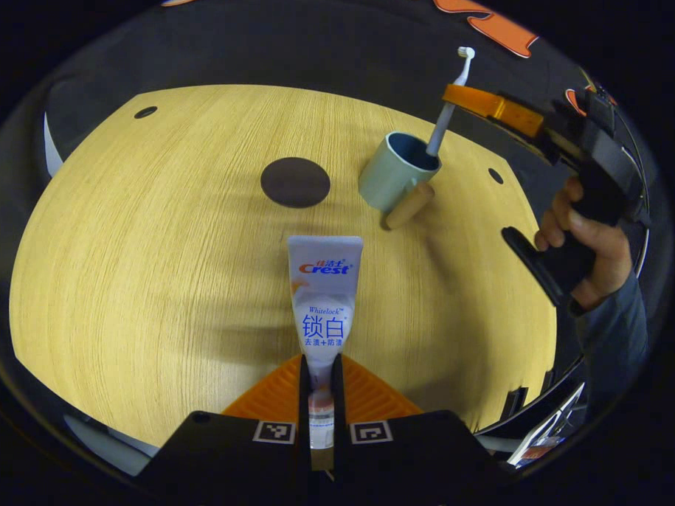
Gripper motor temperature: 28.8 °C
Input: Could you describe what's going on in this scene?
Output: A gripper in the foreground holds a Crest tube over a light wooden table. A cup with a toothbrush in it stands on the table near a dark round patch, and a person's hand on the right holds another black and orange gripper by the brush.
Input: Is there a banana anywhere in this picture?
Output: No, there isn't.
Input: Say which is more distant from the camera: the spot at column 410, row 106 or the white toothpaste tube at column 323, row 298.
Output: spot at column 410, row 106
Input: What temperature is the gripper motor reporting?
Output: 28.8 °C
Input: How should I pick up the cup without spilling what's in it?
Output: Grip it by its handle and keep it upright so the thing standing inside doesn't tip out.
